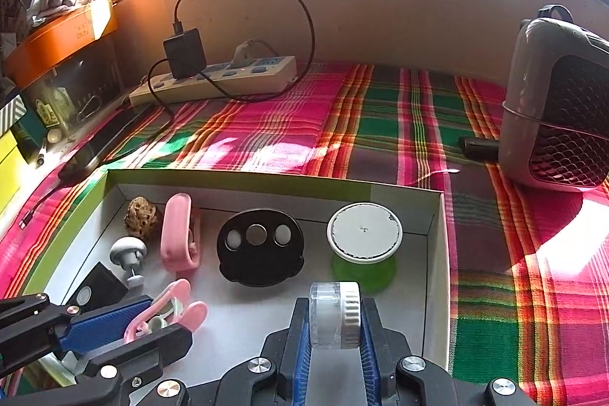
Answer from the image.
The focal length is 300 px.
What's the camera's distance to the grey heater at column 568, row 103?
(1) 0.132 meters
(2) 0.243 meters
(1)
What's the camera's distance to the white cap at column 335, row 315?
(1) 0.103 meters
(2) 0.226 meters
(1)
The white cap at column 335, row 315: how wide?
0.019 meters
